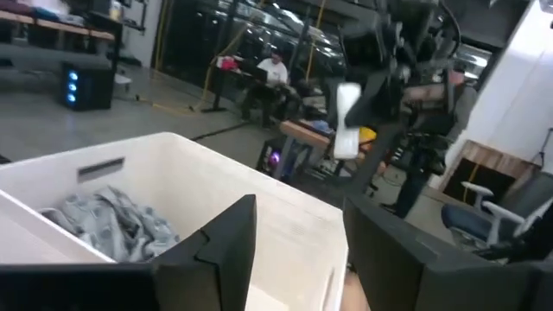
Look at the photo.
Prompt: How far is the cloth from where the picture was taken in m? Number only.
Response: 0.35

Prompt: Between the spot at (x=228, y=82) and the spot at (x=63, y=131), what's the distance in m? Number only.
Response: 2.64

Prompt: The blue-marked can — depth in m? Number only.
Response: not in view

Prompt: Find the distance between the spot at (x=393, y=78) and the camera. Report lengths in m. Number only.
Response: 0.32

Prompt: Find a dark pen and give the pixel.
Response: not in frame

